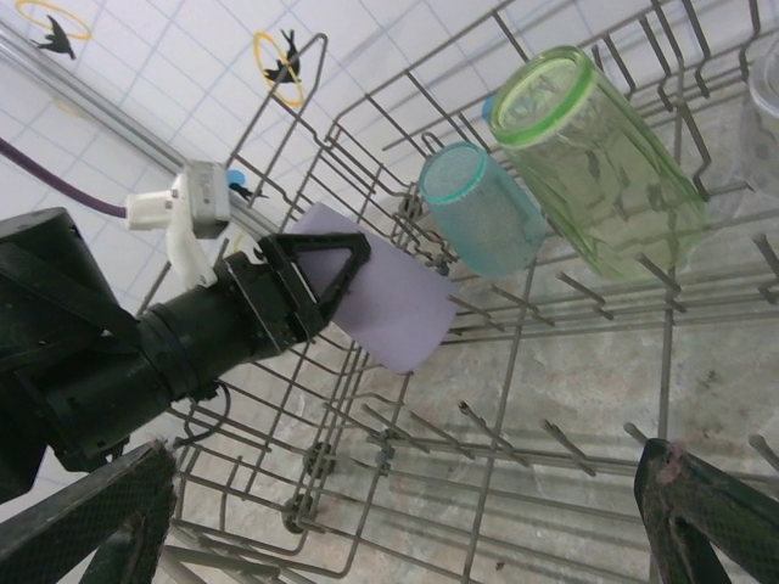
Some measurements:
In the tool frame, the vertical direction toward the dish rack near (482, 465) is down.
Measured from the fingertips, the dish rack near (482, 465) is 29.8 centimeters away.
